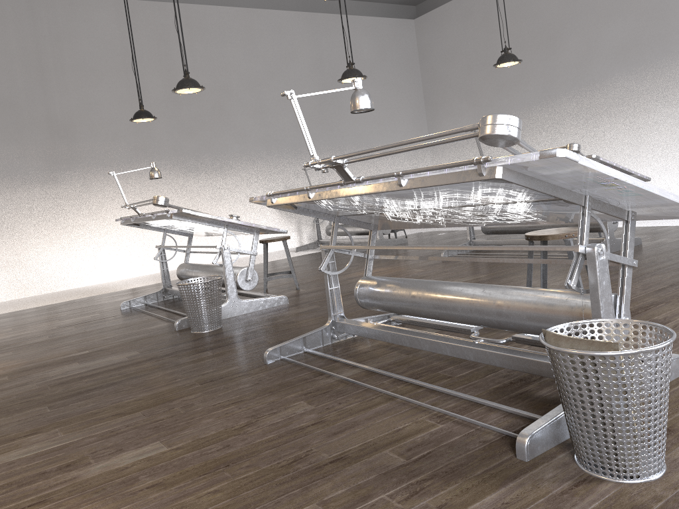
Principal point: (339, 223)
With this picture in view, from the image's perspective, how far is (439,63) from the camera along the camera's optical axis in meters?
12.1

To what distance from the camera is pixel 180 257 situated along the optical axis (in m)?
9.61

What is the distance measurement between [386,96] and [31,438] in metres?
10.5

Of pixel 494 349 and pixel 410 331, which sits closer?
pixel 494 349

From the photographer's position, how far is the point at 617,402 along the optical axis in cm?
153

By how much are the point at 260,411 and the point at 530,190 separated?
1.42m

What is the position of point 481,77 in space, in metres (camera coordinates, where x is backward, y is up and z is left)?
(-11.30, 2.81, -2.72)

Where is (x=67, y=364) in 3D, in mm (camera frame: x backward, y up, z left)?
(-3844, -919, 1782)

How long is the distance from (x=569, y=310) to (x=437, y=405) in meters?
0.63

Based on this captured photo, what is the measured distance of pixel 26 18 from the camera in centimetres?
848

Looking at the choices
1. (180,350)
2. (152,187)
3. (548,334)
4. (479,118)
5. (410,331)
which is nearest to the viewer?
(548,334)

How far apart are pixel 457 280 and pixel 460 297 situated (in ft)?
7.71

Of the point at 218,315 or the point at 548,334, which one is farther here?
the point at 218,315

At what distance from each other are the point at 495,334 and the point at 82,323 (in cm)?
392

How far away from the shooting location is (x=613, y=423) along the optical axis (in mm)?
1546

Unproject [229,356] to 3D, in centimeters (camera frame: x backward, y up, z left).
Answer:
(-348, -78, 65)

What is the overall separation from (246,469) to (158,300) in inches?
175

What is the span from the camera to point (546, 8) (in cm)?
994

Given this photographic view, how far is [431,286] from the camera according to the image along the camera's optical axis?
2.94 meters

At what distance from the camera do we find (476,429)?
203cm

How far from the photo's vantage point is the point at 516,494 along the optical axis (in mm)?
1582

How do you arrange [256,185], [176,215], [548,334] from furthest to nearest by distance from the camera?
[256,185], [176,215], [548,334]

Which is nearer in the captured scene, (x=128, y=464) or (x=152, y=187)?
(x=128, y=464)
